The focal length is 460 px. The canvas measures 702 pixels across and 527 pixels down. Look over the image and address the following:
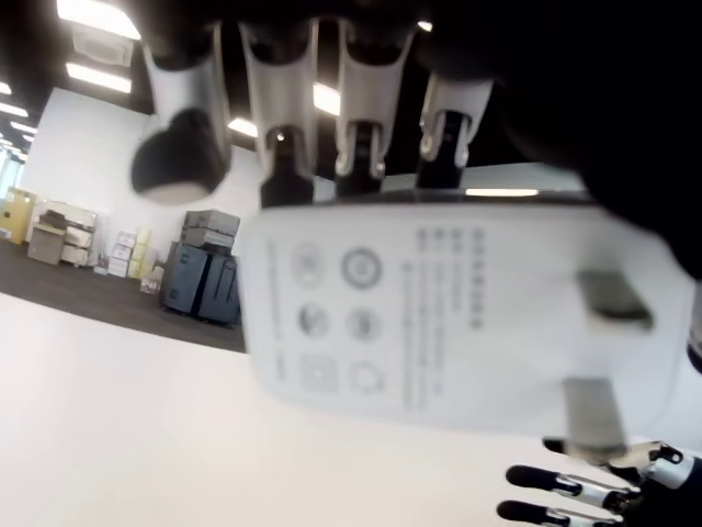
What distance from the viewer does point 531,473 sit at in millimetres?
203

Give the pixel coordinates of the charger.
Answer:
(450, 313)

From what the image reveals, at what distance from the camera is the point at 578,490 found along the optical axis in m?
0.19
